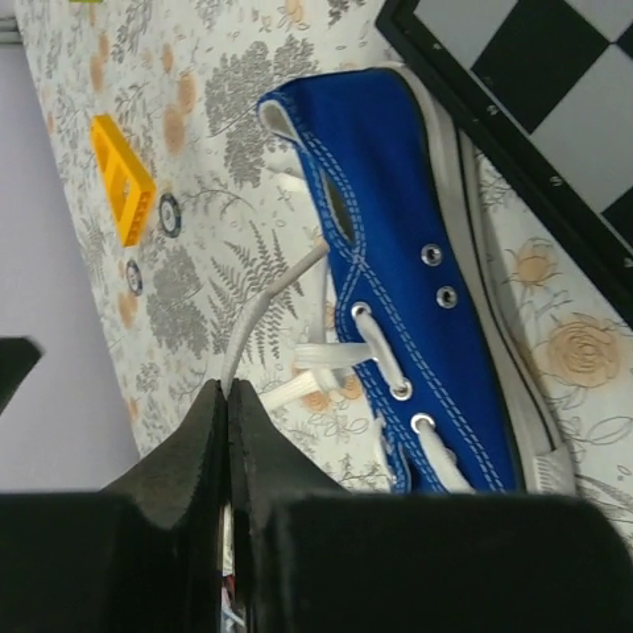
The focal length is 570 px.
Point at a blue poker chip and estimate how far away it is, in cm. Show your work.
Location: (166, 207)
Endpoints: (170, 194), (170, 236)
Size in the image = 236 - 194 = 42 px
Real size: about 3.8 cm
Depth = focal length * real size / size in the image = 570 * 3.8 / 42 = 51.6 cm
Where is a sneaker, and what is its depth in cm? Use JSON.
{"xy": [466, 421], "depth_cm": 21.9}
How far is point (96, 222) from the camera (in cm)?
70.7
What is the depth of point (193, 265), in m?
0.498
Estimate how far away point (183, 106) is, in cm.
44.3
